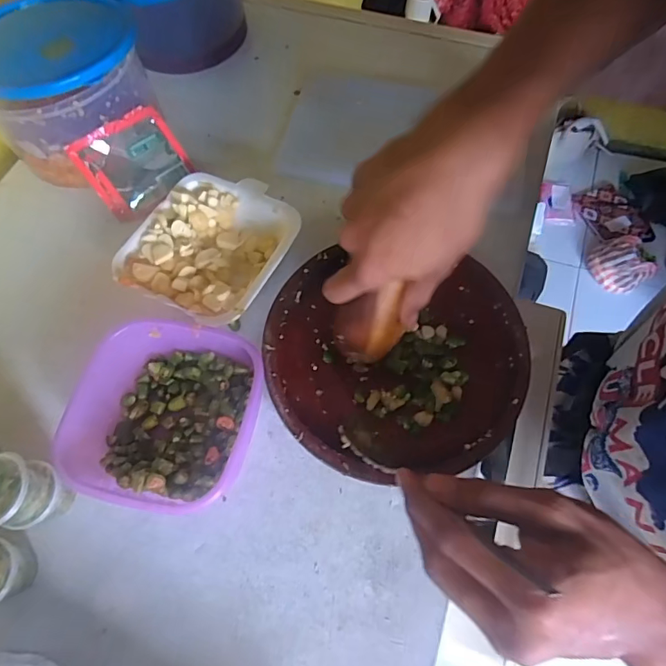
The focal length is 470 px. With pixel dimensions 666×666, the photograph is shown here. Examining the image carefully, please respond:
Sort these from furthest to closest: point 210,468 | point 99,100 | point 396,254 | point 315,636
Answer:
point 99,100, point 210,468, point 315,636, point 396,254

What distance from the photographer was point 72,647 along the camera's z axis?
311 millimetres

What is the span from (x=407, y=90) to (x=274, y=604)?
1.570 feet

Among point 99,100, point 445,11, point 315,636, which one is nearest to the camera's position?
point 315,636

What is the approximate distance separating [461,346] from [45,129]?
0.39 m

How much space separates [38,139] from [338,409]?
34.6 cm

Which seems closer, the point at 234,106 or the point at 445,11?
the point at 234,106

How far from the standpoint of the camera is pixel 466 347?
1.166ft

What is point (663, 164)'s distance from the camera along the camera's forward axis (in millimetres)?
1581

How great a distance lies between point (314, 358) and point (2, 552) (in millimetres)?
229

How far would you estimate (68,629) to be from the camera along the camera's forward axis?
1.037 feet

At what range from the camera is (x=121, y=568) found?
32.6cm

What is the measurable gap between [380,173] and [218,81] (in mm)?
353

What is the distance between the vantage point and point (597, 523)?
224 millimetres

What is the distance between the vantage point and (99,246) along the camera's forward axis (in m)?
0.44

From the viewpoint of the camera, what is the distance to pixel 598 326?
1.42 meters

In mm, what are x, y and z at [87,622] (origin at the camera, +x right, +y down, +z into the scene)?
(-157, 185, 317)

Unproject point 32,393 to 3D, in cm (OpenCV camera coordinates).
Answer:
(-23.5, 4.7, 37.8)

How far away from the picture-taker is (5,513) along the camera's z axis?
0.29 meters

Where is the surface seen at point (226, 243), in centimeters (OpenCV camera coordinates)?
(-9.3, -7.9, 41.2)

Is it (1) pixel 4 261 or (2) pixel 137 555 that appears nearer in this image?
(2) pixel 137 555

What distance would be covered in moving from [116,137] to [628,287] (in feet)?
4.72

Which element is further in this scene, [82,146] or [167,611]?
[82,146]
